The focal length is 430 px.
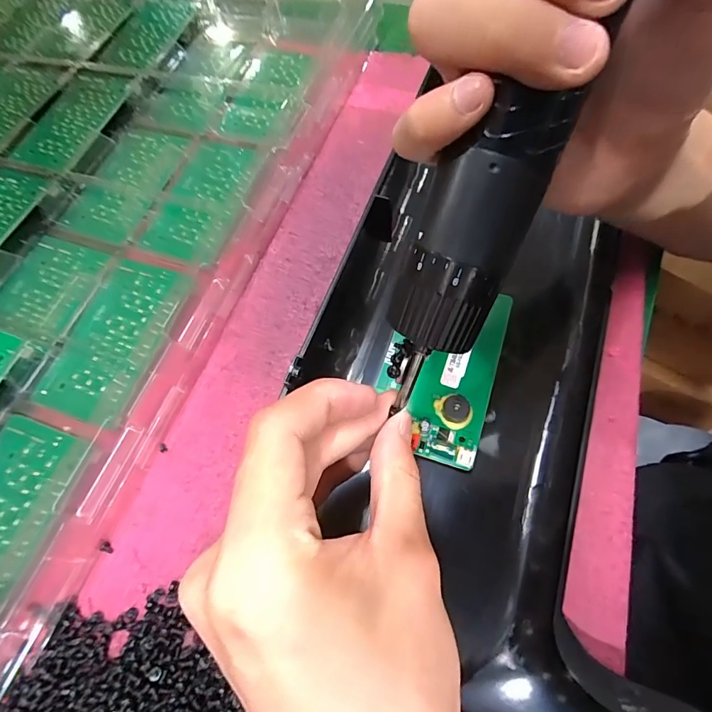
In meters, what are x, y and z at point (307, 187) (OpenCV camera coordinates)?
(-0.036, -0.125, 0.321)

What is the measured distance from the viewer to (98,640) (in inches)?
8.03

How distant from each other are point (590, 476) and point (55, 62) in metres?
0.523

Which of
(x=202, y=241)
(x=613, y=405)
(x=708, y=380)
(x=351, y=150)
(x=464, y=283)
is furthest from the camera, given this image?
(x=708, y=380)

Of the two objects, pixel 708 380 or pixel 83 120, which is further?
pixel 708 380

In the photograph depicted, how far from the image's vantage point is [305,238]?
30.2cm

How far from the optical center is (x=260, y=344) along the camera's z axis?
26.7cm

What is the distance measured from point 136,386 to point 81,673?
139mm

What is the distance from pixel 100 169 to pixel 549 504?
38.3cm

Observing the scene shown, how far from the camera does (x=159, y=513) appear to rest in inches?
9.05

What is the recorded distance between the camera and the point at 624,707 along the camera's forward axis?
0.542 ft

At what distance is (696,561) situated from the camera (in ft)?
1.061

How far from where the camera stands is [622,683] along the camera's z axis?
0.170 m

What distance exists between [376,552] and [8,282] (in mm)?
314

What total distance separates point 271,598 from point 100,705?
15.9 centimetres

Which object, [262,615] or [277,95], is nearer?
[262,615]

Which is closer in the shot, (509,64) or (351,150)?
(509,64)

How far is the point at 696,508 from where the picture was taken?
1.122 ft

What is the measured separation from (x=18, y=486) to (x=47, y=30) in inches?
16.79

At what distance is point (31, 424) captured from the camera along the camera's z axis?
0.808 feet

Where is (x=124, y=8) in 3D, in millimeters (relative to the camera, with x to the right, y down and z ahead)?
(-222, -334, 414)

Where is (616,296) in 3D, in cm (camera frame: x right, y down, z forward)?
(15.5, -3.6, 25.7)

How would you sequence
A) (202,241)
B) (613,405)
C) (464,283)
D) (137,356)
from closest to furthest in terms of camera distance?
1. (464,283)
2. (613,405)
3. (137,356)
4. (202,241)
